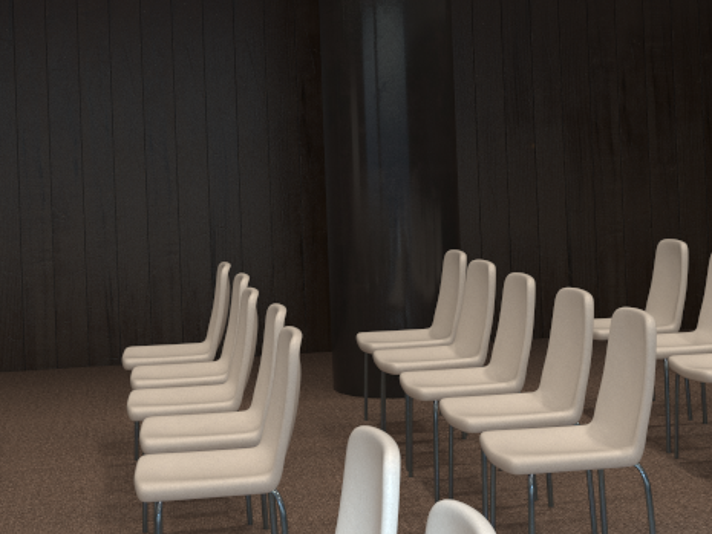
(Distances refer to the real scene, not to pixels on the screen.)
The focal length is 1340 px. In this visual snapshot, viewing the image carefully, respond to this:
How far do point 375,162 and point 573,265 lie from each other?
8.57 ft

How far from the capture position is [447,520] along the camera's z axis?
2.39m

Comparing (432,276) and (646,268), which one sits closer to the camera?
(432,276)

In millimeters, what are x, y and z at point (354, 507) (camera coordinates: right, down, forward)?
(-5, 523, 3039)

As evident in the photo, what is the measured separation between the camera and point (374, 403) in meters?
7.72

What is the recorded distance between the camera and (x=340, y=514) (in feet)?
10.1

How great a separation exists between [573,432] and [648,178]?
5.37 metres

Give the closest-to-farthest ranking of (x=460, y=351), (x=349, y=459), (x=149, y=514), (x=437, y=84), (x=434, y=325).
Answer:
(x=349, y=459), (x=149, y=514), (x=460, y=351), (x=434, y=325), (x=437, y=84)

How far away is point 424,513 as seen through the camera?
5.53 m

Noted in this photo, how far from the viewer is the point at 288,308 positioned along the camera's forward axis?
9.44 meters

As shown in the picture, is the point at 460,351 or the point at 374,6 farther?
the point at 374,6

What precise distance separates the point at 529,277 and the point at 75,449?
254 centimetres

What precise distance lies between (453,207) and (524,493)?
251 cm

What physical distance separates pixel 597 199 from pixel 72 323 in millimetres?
3825

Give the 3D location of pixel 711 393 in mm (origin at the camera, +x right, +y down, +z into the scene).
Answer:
(1974, 693, 7681)

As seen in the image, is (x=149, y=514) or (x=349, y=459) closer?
(x=349, y=459)

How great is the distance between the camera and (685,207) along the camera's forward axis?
9.91 meters

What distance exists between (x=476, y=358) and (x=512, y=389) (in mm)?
640

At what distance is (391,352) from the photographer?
6540 millimetres

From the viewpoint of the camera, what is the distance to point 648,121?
9.79 m

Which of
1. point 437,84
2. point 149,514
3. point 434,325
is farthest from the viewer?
point 437,84

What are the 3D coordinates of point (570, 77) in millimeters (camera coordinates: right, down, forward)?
(1547, -1373, 9656)

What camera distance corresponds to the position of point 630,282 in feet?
32.4
